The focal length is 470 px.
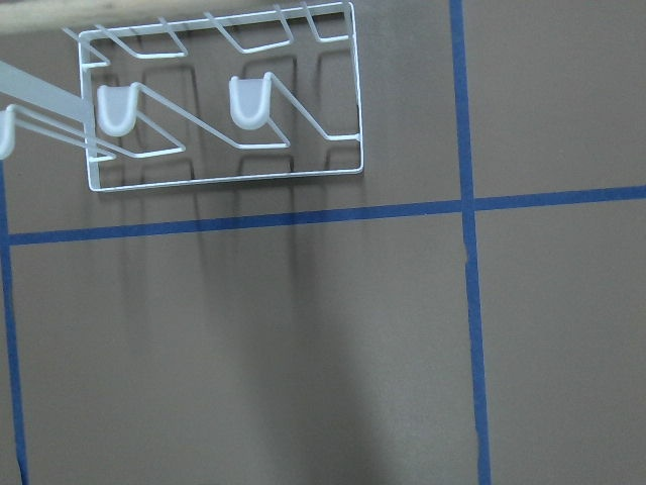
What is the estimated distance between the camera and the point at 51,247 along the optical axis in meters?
0.404

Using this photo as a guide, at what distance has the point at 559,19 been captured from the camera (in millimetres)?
356

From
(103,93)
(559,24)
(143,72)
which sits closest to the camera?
(103,93)

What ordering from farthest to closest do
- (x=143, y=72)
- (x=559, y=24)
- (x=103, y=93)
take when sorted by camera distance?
(x=143, y=72)
(x=559, y=24)
(x=103, y=93)

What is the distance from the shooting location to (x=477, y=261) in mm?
368

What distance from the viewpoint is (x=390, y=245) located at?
0.374 metres

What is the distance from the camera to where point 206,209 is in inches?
15.29

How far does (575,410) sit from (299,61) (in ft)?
1.155

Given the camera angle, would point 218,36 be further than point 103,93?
Yes

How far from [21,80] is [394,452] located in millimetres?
385

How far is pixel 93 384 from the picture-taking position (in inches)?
15.94

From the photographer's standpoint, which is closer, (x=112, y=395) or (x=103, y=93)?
(x=103, y=93)

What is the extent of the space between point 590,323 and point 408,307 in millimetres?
140

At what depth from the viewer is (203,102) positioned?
38.5cm

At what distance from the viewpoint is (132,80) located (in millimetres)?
389

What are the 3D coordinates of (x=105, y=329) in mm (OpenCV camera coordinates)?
(-188, 77, 402)

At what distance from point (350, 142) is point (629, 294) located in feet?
0.802

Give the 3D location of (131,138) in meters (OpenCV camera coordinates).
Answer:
(-0.161, -0.086, 0.392)

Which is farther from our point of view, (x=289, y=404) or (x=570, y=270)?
(x=289, y=404)

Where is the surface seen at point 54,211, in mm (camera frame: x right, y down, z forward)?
(-234, -25, 403)

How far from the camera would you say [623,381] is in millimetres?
359

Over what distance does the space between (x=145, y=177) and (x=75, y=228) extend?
0.079 meters

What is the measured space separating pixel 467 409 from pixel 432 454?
0.152 ft
